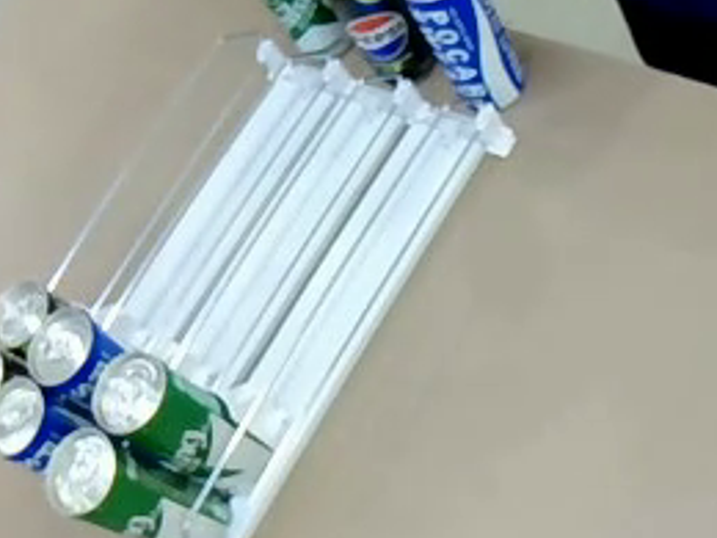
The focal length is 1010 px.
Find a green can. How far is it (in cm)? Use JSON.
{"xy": [95, 481], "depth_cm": 54.0}
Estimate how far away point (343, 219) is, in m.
0.73
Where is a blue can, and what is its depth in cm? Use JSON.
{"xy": [70, 354], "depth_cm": 58.6}
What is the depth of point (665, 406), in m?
0.60
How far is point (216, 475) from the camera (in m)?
0.61
